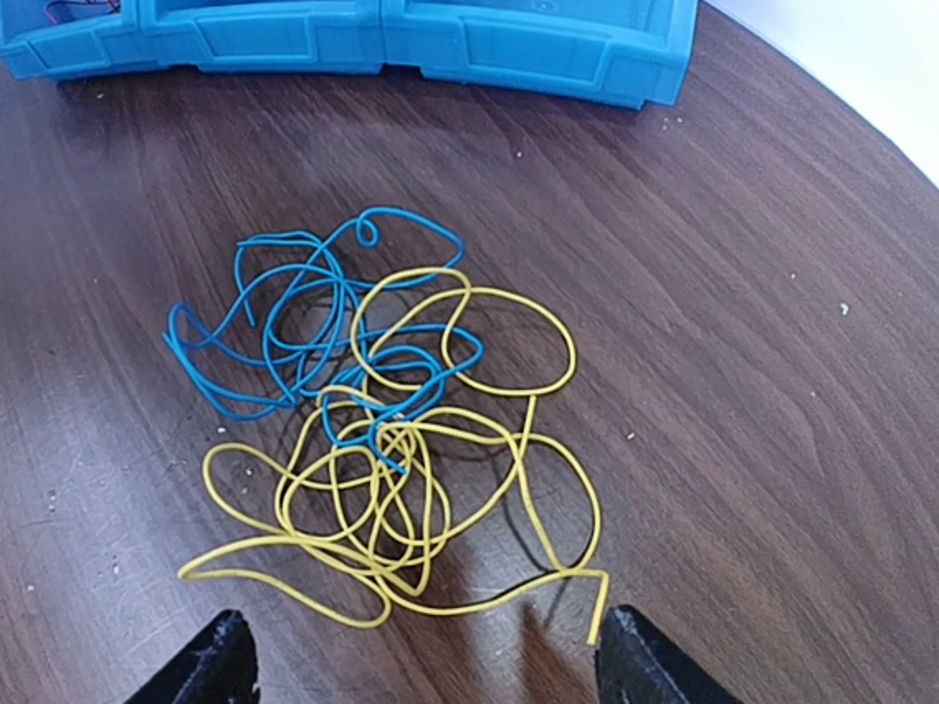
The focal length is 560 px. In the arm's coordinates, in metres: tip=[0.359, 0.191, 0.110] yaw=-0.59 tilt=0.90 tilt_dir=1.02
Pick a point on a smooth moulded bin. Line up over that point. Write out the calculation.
Smooth moulded bin: pixel (91, 42)
Spot straight below the gripper: (443, 630)
Error right in the image ≈ -0.213 m
Error up in the image ≈ 0.313 m
Image right, in the arm's axes = (cos(yaw), sin(yaw)) = (cos(-0.59), sin(-0.59)) = (0.831, -0.556)
Image up, in the arm's axes = (-sin(yaw), cos(yaw)) = (0.556, 0.831)
Move = error right · image right + error up · image up = -0.213 · (0.831, -0.556) + 0.313 · (0.556, 0.831) = (-0.003, 0.379) m
New position = tip + move = (0.359, 0.191) + (-0.003, 0.379) = (0.356, 0.570) m
Distance to move = √((-0.003)² + 0.379²) = 0.379 m
Lined up before moving (within 0.02 m)? 0.379 ≥ 0.02, so no
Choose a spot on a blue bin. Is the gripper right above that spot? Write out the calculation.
Blue bin: pixel (569, 23)
Spot straight below the gripper: (443, 630)
Error right in the image ≈ 0.071 m
Error up in the image ≈ 0.248 m
Image right, in the arm's axes = (cos(yaw), sin(yaw)) = (cos(-0.59), sin(-0.59)) = (0.831, -0.556)
Image up, in the arm's axes = (-sin(yaw), cos(yaw)) = (0.556, 0.831)
Move = error right · image right + error up · image up = 0.071 · (0.831, -0.556) + 0.248 · (0.556, 0.831) = (0.197, 0.167) m
New position = tip + move = (0.359, 0.191) + (0.197, 0.167) = (0.556, 0.358) m
Distance to move = √(0.197² + 0.167²) = 0.258 m
Lined up (within 0.02 m)? 0.258 ≥ 0.02, so no
